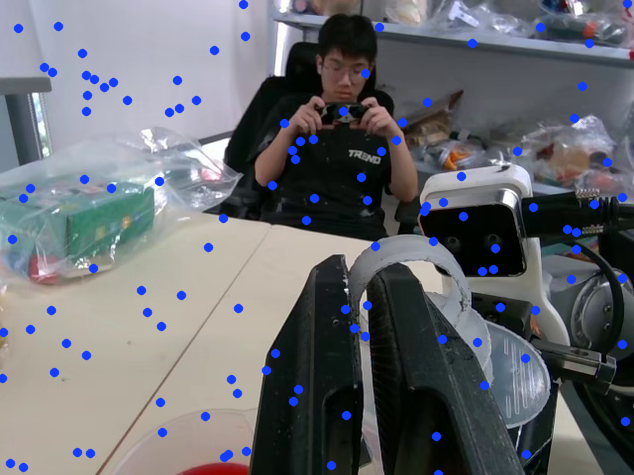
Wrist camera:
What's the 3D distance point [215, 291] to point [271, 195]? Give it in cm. 69.5
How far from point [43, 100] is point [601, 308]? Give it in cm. 102.8
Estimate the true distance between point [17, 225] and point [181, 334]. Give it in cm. 23.4
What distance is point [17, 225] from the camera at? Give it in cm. 44.2
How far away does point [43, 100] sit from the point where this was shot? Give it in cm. 83.0
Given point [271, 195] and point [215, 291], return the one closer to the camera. point [215, 291]
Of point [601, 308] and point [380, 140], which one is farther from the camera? point [380, 140]
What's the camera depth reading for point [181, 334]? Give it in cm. 41.6
